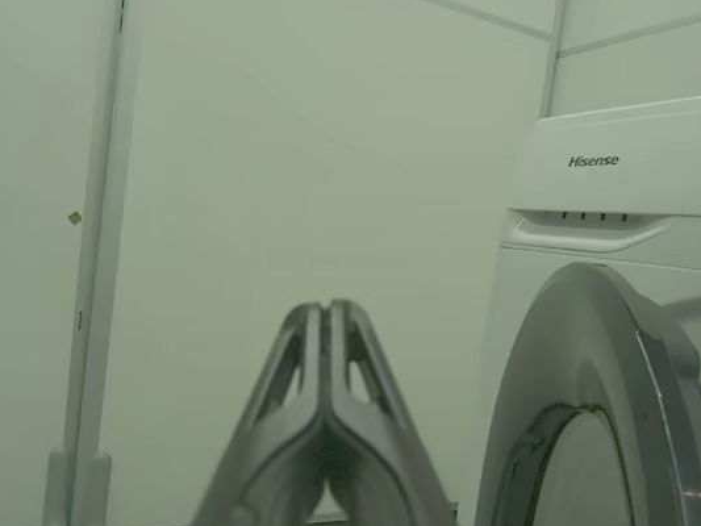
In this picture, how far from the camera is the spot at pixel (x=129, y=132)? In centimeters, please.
The depth at the spot at pixel (x=129, y=132) is 85 cm.
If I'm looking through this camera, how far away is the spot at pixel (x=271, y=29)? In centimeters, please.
From the look of it, the spot at pixel (x=271, y=29) is 94 cm from the camera.
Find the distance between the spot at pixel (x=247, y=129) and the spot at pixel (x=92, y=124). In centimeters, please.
The distance separating the spot at pixel (x=247, y=129) and the spot at pixel (x=92, y=124) is roughly 22 cm.
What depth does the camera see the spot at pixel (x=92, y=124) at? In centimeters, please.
The z-distance from the camera to the spot at pixel (x=92, y=124) is 84 cm.
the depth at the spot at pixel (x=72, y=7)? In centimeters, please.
Looking through the camera, the spot at pixel (x=72, y=7) is about 79 cm away.
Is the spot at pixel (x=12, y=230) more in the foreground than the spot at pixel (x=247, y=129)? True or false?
true
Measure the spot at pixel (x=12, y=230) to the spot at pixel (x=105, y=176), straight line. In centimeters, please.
Taking depth into account, the spot at pixel (x=12, y=230) and the spot at pixel (x=105, y=176) are 13 cm apart.
